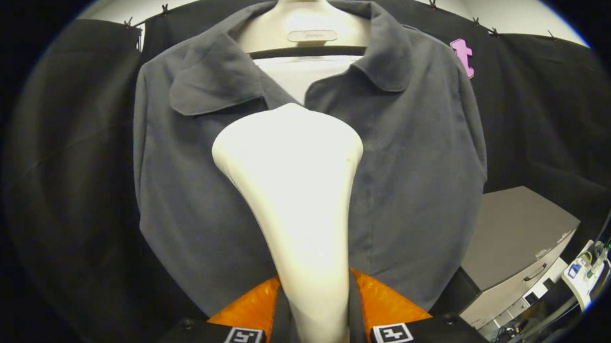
Of the dark grey collared shirt at pixel (419, 156) and the surface at (301, 284), which is a longer way from the camera?
Answer: The dark grey collared shirt at pixel (419, 156).
Find the distance between the surface at (422, 54) and the camera.
Answer: 8.5 inches.
Is the surface at (402, 312) more in the foreground than the surface at (246, 280)? Return a boolean.
Answer: True
Relative to the surface at (283, 332), how far back does the surface at (469, 292) sit?
Answer: 7.2 inches.
